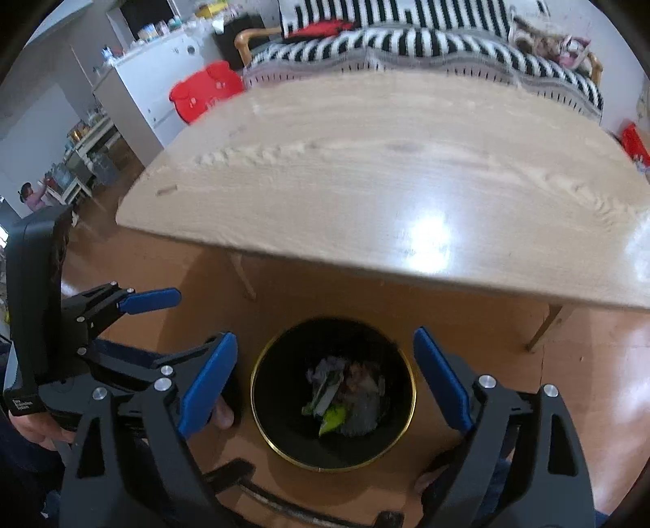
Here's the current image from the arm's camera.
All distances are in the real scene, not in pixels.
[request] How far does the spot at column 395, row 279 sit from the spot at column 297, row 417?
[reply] It's about 39.8 centimetres.
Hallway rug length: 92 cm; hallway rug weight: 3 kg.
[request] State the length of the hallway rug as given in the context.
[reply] 92 cm
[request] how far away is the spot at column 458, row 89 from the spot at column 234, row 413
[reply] Looks like 92.4 centimetres.
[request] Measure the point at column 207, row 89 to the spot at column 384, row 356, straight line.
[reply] Straight line: 121.7 centimetres.
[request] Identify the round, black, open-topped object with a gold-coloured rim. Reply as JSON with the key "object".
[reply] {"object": "trash bin"}
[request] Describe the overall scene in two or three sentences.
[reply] A wooden table with a curved edge stands on a shiny brown floor, in front of a seat covered in black and white striped fabric. A round black bin holding some rubbish sits on the floor near the table, between black gripper parts with blue pads. A white cabinet and a red object are in the background to the left.
